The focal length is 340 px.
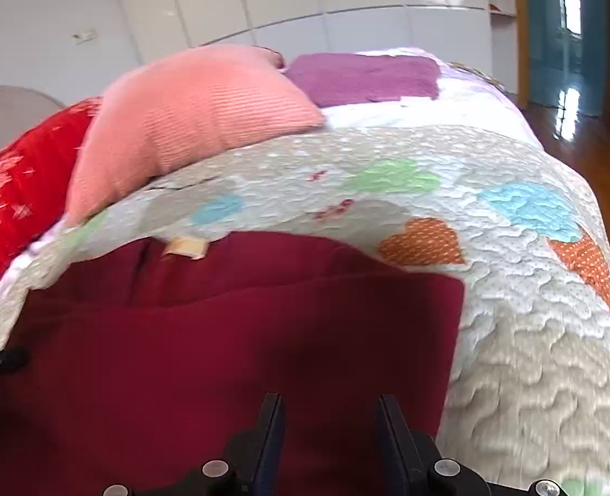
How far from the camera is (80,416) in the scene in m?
0.167

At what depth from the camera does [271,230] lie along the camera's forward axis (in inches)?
11.39

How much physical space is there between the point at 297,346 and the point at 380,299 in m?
0.049

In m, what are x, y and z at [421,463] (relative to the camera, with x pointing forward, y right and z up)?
(0.069, 0.030, -0.053)

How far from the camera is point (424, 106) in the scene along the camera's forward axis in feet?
1.621

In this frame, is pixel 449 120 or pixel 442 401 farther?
pixel 449 120

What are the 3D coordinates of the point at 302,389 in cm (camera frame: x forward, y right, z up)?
(15.1, -0.2, -6.7)

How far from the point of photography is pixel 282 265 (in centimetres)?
23.7

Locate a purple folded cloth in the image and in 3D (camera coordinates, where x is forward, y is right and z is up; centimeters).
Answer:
(365,77), at (60.3, 11.1, 34.3)

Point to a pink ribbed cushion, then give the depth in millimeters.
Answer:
(189, 110), 427 millimeters

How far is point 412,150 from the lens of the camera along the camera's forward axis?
357 mm

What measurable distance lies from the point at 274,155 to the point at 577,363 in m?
0.391

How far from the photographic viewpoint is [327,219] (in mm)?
280

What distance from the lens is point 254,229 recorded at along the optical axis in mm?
298

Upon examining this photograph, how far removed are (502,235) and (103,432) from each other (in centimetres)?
30.4

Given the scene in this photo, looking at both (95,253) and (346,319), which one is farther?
(95,253)

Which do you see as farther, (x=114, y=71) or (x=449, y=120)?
(x=114, y=71)

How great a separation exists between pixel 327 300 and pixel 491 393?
0.098 meters

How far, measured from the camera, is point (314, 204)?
1.008ft
